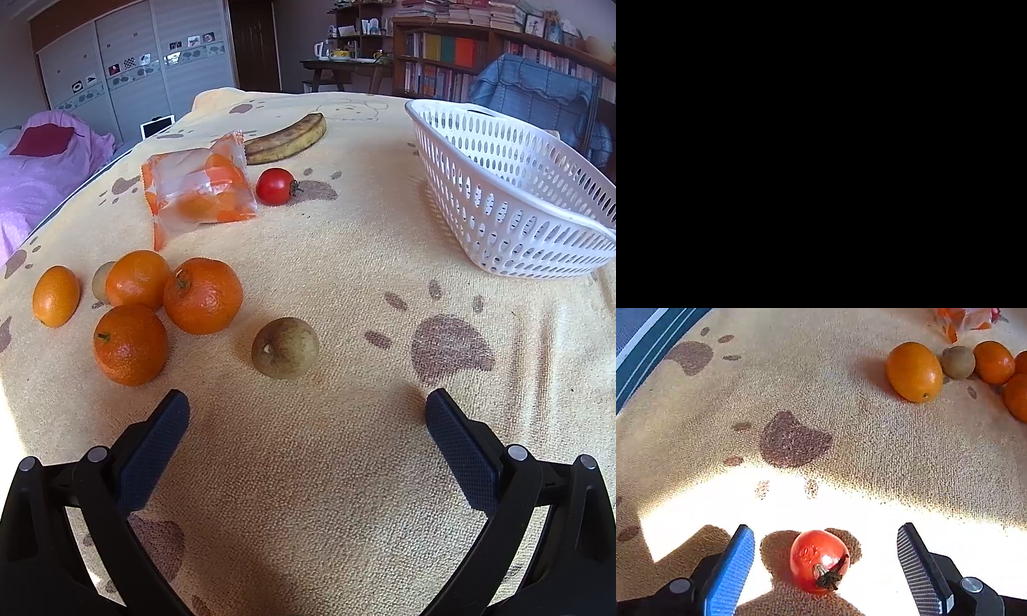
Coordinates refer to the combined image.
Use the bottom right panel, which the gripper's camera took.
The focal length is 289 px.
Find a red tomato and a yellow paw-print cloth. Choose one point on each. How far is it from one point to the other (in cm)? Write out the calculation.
Red tomato: pixel (814, 558), depth ≈ 11.1 cm
Yellow paw-print cloth: pixel (809, 379), depth ≈ 20.2 cm
Difference in the image plane ≈ 9.6 cm
Depth difference = 20.2 − 11.1 = 9.1 cm
Total distance = √(difference in the image plane² + depth difference²) = √(9.6² + 9.1²) = 13.2 cm
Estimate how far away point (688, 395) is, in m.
0.187
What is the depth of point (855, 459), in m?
0.167
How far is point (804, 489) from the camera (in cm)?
15.6
